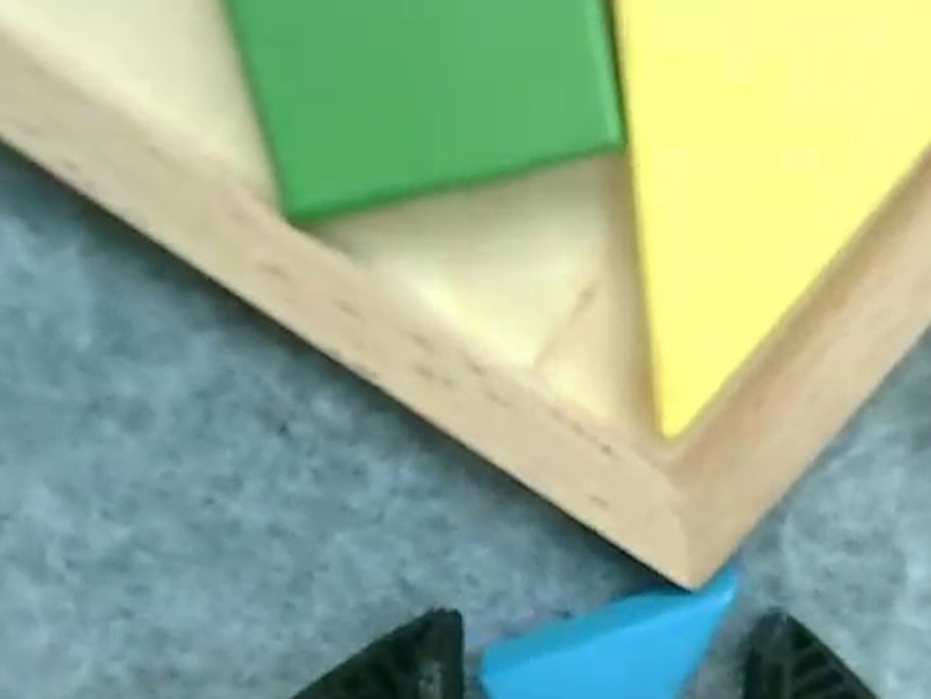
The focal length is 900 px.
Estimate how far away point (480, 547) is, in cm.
11.4
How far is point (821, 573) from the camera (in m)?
0.113
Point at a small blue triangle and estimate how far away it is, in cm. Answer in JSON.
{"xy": [584, 689], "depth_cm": 11.2}
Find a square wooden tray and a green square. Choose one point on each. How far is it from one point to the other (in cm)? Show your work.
Square wooden tray: at (486, 306), depth ≈ 10.1 cm
Green square: at (392, 91), depth ≈ 8.6 cm
Gap in the image plane ≈ 2.0 cm
Depth gap = 10.1 − 8.6 = 1.5 cm
Total distance = √(gap in the image plane² + depth gap²) = √(2.0² + 1.5²) = 2.5 cm
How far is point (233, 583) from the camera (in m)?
0.116
